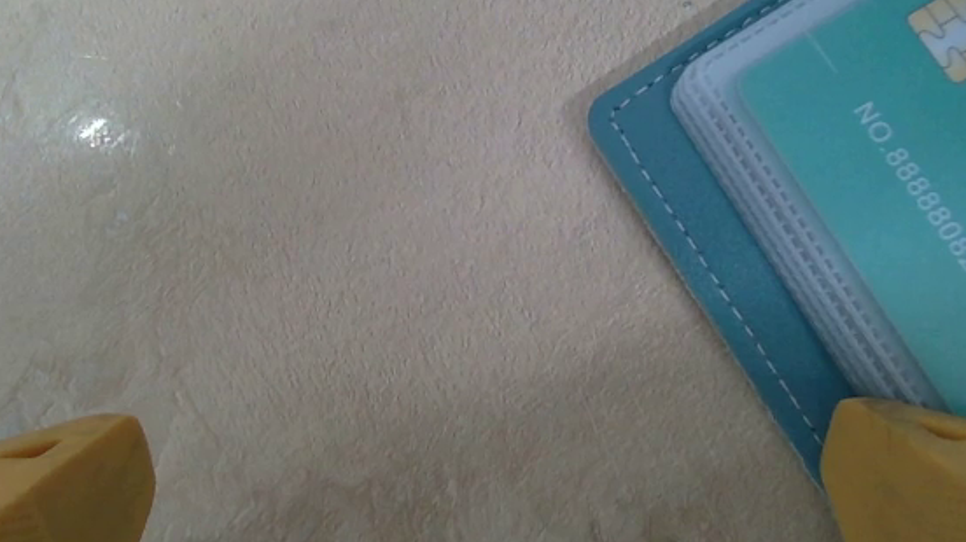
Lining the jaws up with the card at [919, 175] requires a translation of 0.060 m to the right and 0.033 m up.
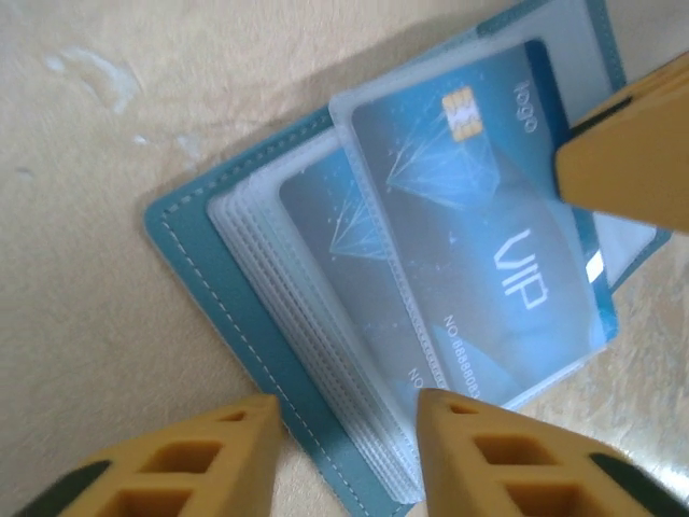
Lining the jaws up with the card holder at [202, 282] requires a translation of 0.030 m to the left and 0.028 m up.
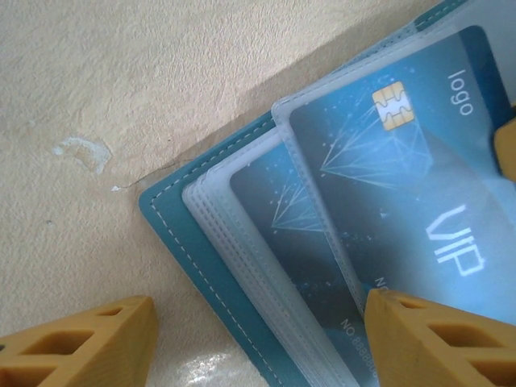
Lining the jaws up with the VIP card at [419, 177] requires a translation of 0.047 m to the right and 0.036 m up.
